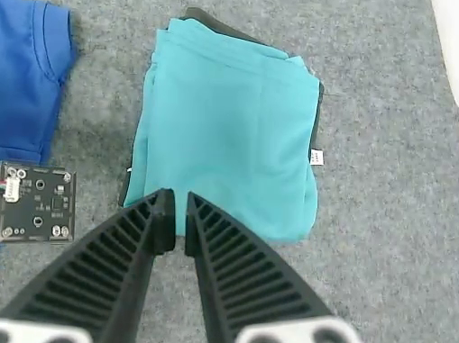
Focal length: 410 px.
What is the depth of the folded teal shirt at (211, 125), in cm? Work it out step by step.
Physical size ~ 14.7 cm
Edge pixels: (140, 114), (313, 141)
Apparent size = sqrt((313 - 140)**2 + (141 - 114)**2) = 175 px
Distance from the camera = focal length * physical size / apparent size = 410 * 14.7 / 175 = 34.4 cm
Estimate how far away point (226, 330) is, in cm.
8.0
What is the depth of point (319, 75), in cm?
41.9
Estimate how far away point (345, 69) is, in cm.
43.3
